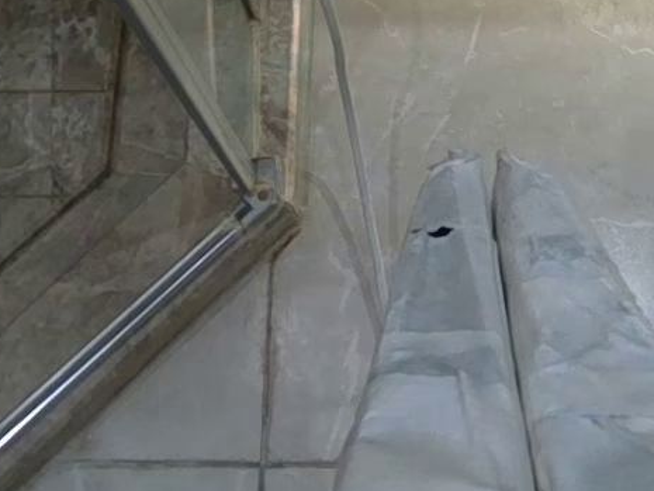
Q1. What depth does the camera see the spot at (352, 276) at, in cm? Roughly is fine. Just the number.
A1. 59

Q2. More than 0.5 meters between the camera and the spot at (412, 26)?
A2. Yes

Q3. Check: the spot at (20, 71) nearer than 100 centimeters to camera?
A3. Yes

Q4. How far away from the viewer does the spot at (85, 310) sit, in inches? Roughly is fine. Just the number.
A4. 22

